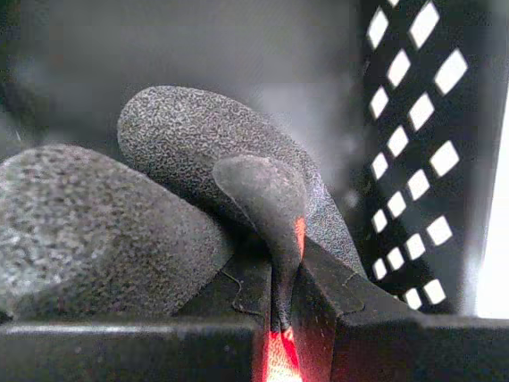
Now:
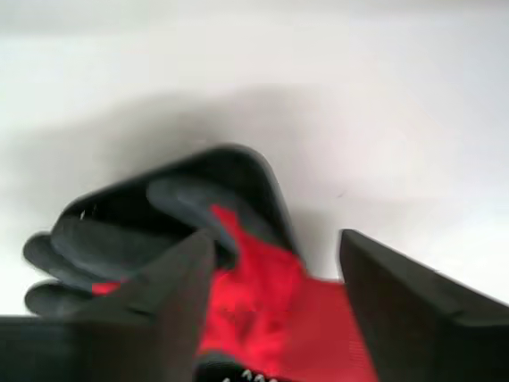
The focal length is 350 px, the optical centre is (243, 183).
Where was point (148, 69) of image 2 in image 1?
out of view
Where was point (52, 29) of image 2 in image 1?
out of view
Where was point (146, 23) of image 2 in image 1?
out of view
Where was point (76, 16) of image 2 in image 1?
out of view
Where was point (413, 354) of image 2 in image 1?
on the gripper
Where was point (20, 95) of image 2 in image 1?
out of view
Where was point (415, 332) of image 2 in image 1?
on the gripper
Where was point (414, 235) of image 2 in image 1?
out of view
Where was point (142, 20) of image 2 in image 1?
out of view
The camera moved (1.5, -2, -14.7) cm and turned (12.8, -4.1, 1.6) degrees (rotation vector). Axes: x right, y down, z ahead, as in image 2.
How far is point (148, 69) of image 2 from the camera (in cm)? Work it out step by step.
In image 1: out of view, so can't triangulate
Estimated depth: about 25.2 cm
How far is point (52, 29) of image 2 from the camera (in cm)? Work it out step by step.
In image 1: out of view, so can't triangulate
Estimated depth: about 24.1 cm
